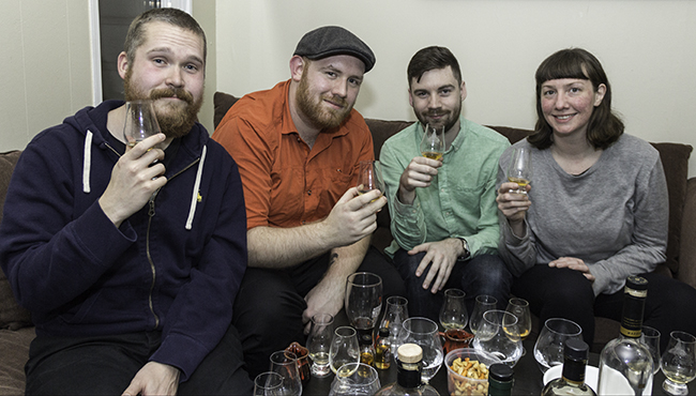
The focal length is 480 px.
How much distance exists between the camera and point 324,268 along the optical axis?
2.08 metres

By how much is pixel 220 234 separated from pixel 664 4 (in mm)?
2528

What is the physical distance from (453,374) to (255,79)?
8.43 feet

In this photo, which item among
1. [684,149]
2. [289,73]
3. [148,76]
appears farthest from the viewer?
[289,73]

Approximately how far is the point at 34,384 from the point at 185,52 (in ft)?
3.44

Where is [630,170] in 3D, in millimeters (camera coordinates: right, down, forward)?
(1185, -115, 2010)

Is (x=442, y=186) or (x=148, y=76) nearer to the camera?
(x=148, y=76)

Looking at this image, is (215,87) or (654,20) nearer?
(654,20)

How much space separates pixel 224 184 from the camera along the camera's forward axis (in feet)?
5.41

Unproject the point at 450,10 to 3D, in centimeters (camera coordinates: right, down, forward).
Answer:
(60, -110, 280)

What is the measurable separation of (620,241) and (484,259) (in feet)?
1.87

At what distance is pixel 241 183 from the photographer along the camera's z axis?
1.72 metres

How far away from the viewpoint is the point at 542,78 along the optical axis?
6.81ft

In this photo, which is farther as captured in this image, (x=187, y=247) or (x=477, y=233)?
(x=477, y=233)

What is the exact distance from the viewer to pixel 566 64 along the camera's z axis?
6.56ft

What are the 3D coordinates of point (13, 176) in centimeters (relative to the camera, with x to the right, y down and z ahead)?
(-94, -6, 135)

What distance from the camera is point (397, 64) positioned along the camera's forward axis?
2.95 meters

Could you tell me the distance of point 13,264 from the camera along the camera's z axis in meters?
1.29

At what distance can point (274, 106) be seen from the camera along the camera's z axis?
6.79 feet

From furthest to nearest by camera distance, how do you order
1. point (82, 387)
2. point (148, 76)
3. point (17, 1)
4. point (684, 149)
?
point (684, 149), point (17, 1), point (148, 76), point (82, 387)

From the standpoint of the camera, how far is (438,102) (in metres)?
2.24

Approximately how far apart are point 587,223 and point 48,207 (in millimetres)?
1961

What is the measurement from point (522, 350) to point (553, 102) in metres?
1.16
